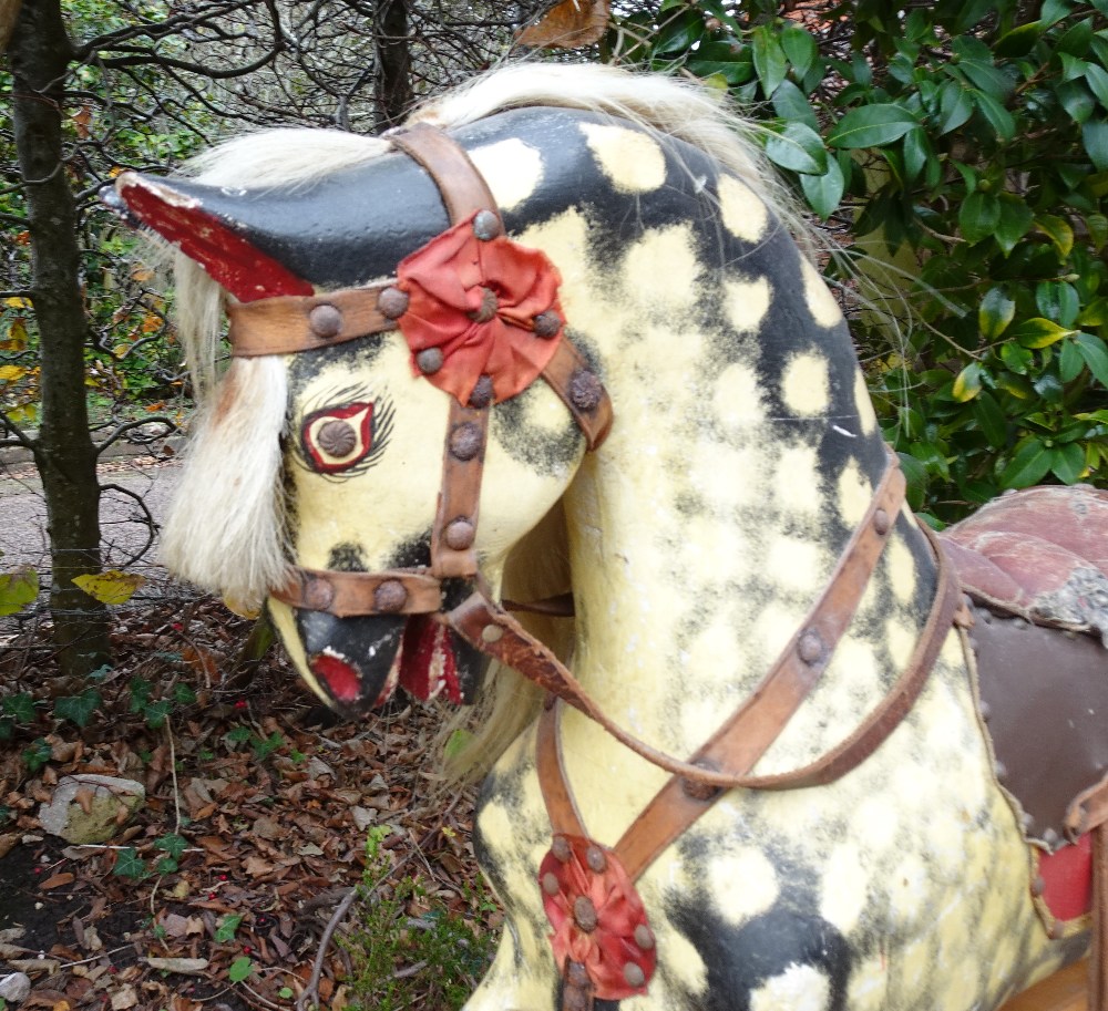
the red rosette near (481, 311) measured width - 3 inches
